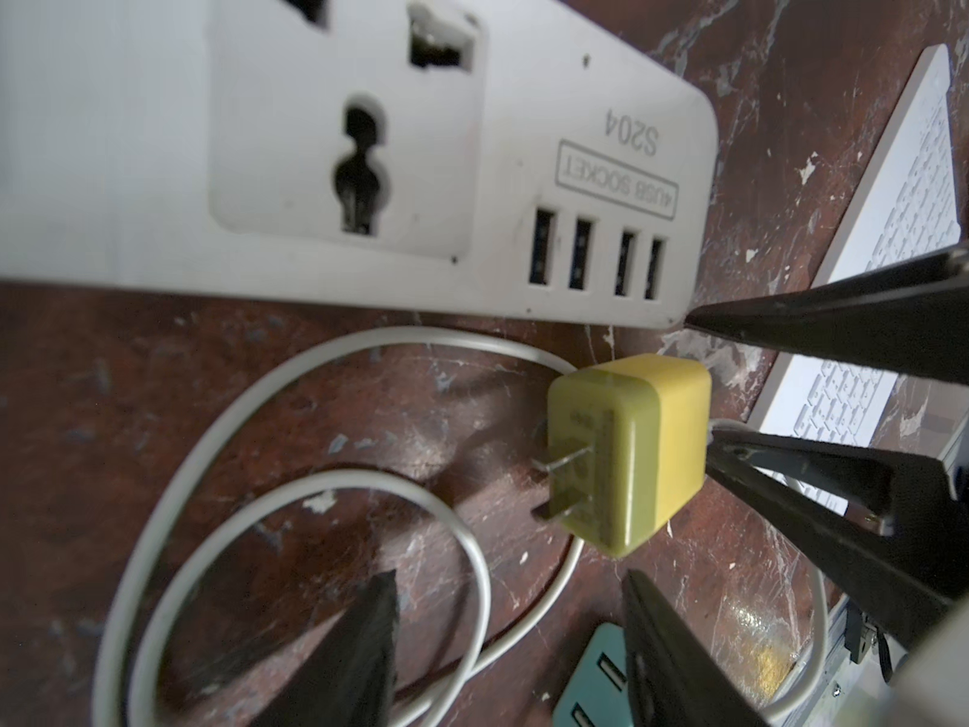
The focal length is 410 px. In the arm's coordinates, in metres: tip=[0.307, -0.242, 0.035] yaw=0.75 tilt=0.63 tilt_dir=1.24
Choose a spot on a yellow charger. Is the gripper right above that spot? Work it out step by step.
Yellow charger: pixel (630, 407)
Going straight down, the gripper lands at: (477, 555)
Error right in the picture: about 0.028 m
Error up in the picture: about 0.040 m
Picture right, in the arm's axes = (cos(yaw), sin(yaw)) = (cos(0.75), sin(0.75)) = (0.732, 0.682)
Picture up, in the arm's axes = (-sin(yaw), cos(yaw)) = (-0.682, 0.732)
Move = error right * picture right + error up * picture up = 0.028 * (0.732, 0.682) + 0.040 * (-0.682, 0.732) = (-0.007, 0.048) m
Target = tip + move = (0.307, -0.242) + (-0.007, 0.048) = (0.300, -0.194) m
Length of the move = sqrt((-0.007)^2 + 0.048^2) = 0.049 m
Lined up (within 0.02 m)? 0.049 >= 0.02, so no
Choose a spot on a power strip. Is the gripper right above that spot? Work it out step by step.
Power strip: pixel (433, 155)
Going straight down, the gripper lands at: (477, 555)
Error right in the picture: about -0.020 m
Error up in the picture: about 0.084 m
Picture right, in the arm's axes = (cos(yaw), sin(yaw)) = (cos(0.75), sin(0.75)) = (0.732, 0.682)
Picture up, in the arm's axes = (-sin(yaw), cos(yaw)) = (-0.682, 0.732)
Move = error right * picture right + error up * picture up = -0.020 * (0.732, 0.682) + 0.084 * (-0.682, 0.732) = (-0.072, 0.048) m
Target = tip + move = (0.307, -0.242) + (-0.072, 0.048) = (0.235, -0.194) m
Length of the move = sqrt((-0.072)^2 + 0.048^2) = 0.087 m
Lined up (within 0.02 m)? 0.087 >= 0.02, so no
